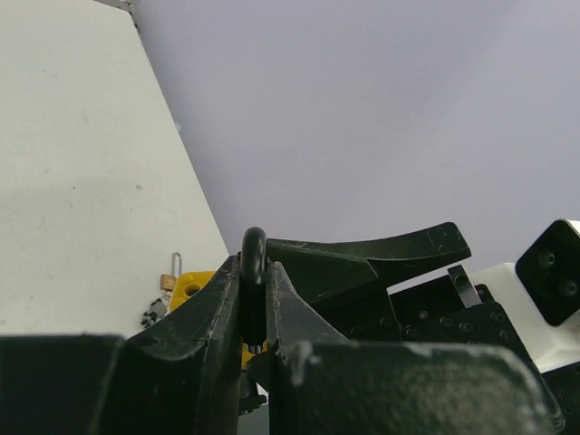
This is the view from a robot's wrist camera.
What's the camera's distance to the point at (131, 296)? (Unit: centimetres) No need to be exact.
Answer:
61 centimetres
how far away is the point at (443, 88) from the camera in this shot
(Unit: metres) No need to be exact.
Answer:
0.72 metres
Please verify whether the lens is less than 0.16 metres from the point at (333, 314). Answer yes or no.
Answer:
no
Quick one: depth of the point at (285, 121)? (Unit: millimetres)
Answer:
823 millimetres
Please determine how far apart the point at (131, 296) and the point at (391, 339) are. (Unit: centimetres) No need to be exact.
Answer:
51 centimetres
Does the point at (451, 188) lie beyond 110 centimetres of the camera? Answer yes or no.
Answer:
no
